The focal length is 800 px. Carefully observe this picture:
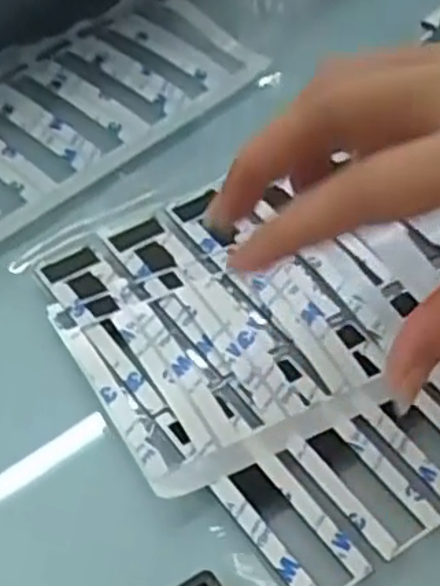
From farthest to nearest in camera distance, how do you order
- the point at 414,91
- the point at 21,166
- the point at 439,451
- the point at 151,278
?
the point at 21,166 > the point at 151,278 > the point at 439,451 > the point at 414,91

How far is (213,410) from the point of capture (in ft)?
0.956

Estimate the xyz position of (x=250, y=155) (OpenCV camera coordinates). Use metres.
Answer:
(0.009, -0.041, 0.262)

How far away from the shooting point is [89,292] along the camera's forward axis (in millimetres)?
328

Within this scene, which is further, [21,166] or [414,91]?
[21,166]

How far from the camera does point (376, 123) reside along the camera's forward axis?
0.828 feet

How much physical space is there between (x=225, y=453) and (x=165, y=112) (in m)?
0.193

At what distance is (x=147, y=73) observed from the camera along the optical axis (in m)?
0.428

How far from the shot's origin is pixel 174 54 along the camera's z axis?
444 mm

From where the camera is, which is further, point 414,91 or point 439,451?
point 439,451

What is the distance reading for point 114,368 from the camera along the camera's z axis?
0.996ft

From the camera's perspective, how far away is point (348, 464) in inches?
11.20

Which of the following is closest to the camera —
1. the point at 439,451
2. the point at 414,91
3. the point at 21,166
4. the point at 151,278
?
the point at 414,91

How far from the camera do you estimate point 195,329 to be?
1.045 feet

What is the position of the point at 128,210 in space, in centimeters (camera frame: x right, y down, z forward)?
(-4.0, -3.4, 36.3)

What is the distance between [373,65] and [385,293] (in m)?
0.113

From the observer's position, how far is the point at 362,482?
28.0 centimetres

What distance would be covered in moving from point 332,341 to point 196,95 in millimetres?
163

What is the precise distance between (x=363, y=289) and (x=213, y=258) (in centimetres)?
6.4

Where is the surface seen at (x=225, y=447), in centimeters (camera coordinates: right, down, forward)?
(0.2, 5.5, 28.2)

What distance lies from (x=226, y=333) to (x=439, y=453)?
0.301 ft

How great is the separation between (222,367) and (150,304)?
0.137ft
